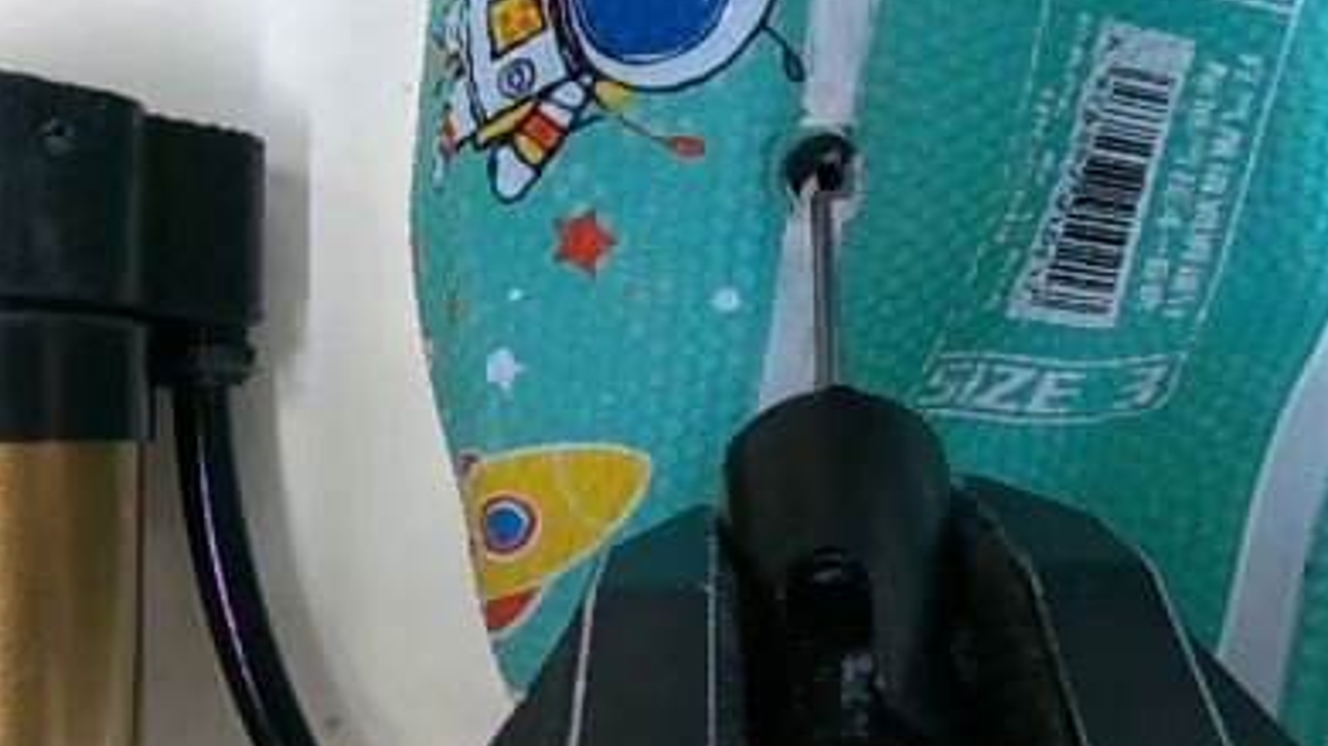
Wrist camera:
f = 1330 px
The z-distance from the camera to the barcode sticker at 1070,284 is 125 mm.
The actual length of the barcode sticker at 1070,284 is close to 28 mm.
